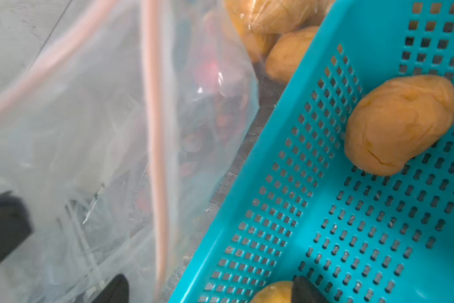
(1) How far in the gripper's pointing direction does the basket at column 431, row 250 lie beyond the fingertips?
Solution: 0.074m in the pointing direction.
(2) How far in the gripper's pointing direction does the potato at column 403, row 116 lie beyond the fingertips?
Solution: 0.114m in the pointing direction.
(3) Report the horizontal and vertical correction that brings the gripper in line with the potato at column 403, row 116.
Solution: It needs 0.144m to the right and 0.027m up.
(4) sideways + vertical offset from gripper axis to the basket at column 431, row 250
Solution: Move the gripper 0.171m to the right and 0.063m down.
